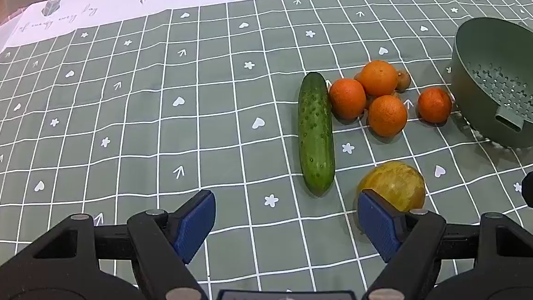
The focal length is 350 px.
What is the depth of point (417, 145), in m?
0.378
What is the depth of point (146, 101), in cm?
41.8
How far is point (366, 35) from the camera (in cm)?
50.0
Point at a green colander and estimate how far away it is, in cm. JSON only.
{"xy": [514, 88], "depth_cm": 43.5}
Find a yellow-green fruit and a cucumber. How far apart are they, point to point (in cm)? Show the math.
Yellow-green fruit: at (393, 180), depth ≈ 28.5 cm
Cucumber: at (313, 107), depth ≈ 36.9 cm
Gap in the image plane ≈ 9.1 cm
Depth gap = 36.9 - 28.5 = 8.4 cm
Distance = √(gap in the image plane² + depth gap²) = √(9.1² + 8.4²) = 12.4 cm
